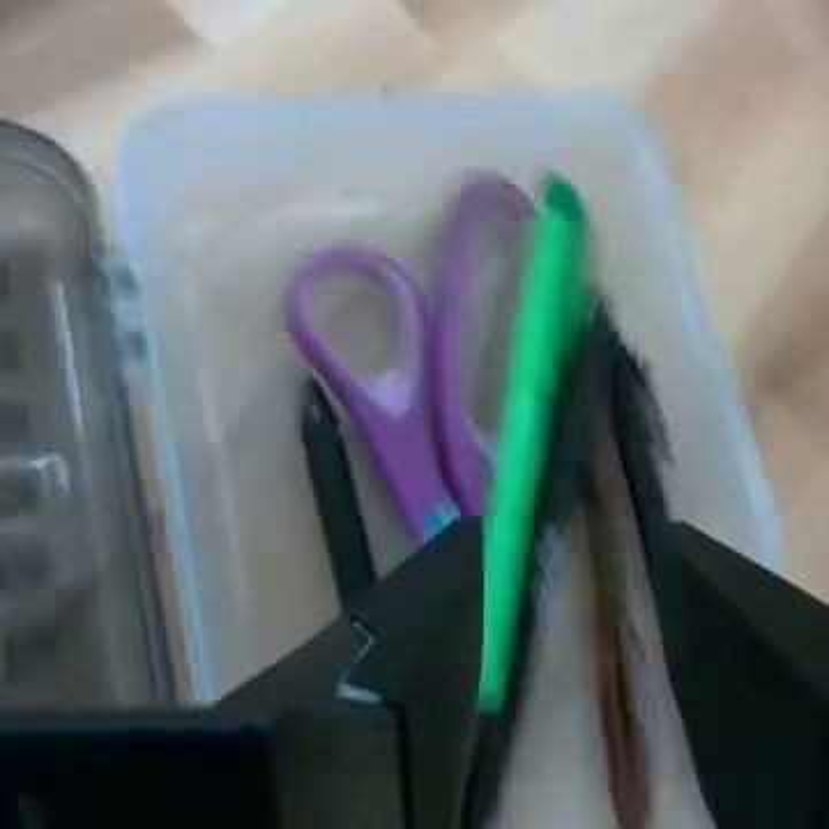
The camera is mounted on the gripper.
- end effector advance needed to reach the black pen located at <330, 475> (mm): 62
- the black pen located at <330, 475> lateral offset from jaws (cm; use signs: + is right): -5
